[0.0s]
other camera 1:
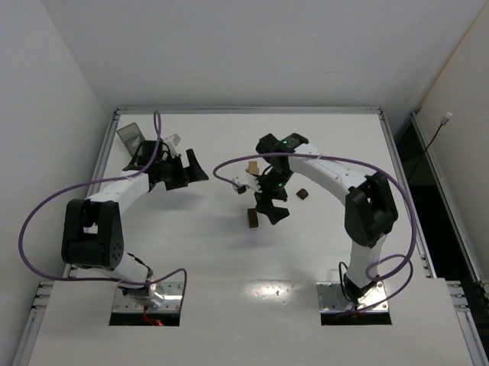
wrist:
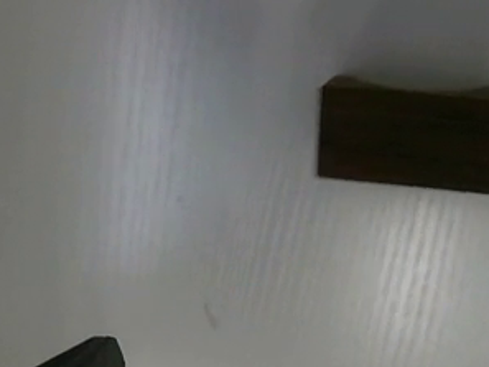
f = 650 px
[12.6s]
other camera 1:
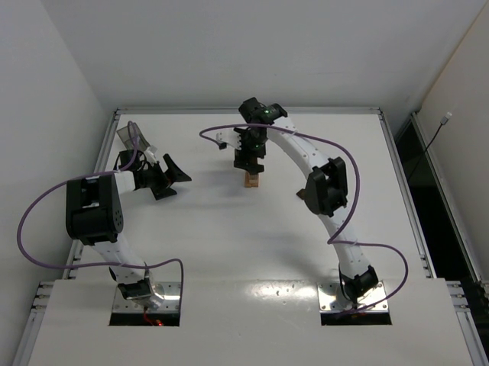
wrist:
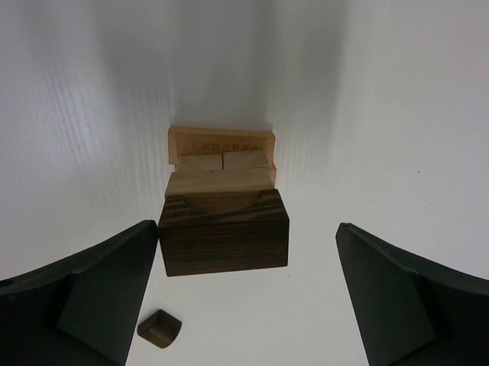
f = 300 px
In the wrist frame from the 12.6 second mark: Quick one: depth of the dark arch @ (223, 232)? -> Depth: 13.8 centimeters.
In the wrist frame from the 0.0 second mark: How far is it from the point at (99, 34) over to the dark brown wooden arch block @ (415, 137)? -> It comes to 12.2 centimeters.
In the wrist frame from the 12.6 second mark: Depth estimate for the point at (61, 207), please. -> Close to 23.4 centimeters.
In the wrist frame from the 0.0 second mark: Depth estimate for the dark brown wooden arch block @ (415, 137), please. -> Somewhere near 19.8 centimeters.
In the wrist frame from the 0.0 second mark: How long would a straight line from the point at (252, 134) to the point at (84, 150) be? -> Roughly 6.8 centimeters.
